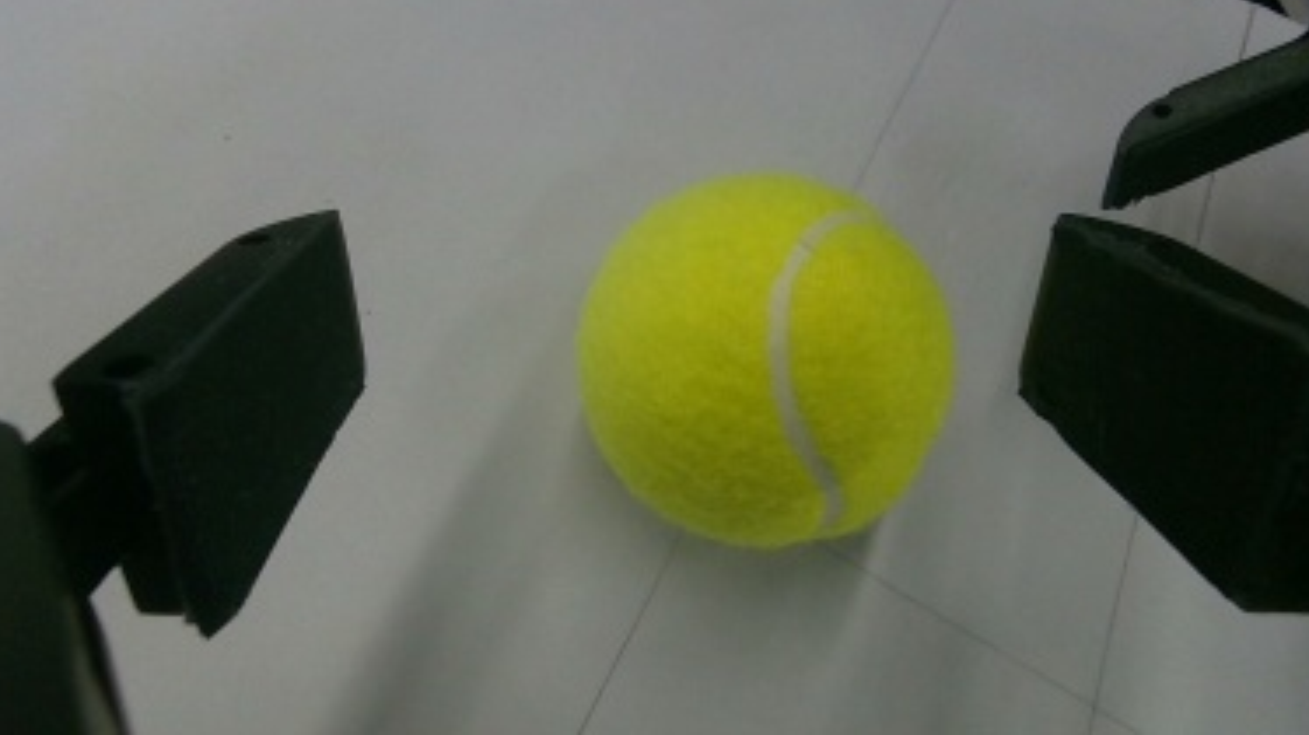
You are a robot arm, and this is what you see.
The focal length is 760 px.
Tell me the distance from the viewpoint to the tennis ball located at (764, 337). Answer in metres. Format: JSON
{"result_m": 0.109}

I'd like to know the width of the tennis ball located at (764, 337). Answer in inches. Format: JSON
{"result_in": 2.4}

